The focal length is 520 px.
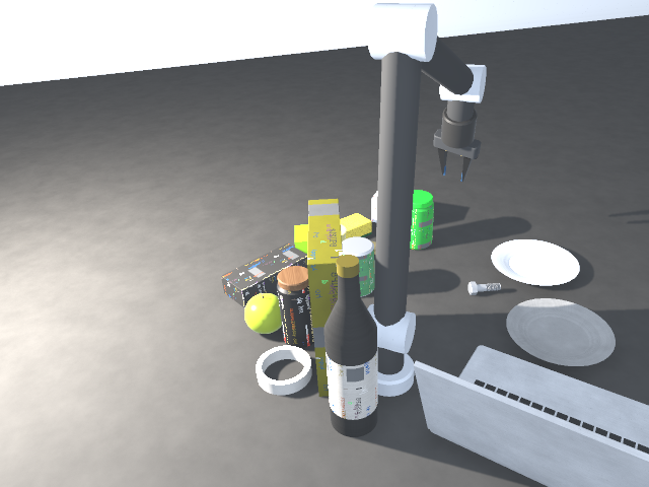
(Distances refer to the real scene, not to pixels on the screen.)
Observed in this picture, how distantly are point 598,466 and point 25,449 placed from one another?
2.680 feet

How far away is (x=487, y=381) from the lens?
0.868 metres

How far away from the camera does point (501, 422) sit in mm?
645

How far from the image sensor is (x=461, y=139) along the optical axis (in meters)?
1.028

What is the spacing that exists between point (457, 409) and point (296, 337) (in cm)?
36.1

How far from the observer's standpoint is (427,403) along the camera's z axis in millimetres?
729

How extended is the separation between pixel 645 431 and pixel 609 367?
145 millimetres

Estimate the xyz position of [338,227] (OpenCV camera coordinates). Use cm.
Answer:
(2.2, -2.5, 82.7)

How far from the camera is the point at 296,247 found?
4.009ft

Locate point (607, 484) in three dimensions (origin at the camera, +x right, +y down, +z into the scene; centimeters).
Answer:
(33.9, 28.8, 61.1)

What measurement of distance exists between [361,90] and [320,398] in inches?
74.31

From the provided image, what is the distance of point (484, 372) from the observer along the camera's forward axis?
0.886m

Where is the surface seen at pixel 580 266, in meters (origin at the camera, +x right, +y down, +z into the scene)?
(0.576, 0.051, 1.155)

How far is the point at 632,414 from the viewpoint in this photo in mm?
791

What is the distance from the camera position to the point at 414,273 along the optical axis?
1171 mm

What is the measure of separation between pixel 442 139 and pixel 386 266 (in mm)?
408

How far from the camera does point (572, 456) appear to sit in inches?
23.91

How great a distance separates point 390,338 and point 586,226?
2.515 ft
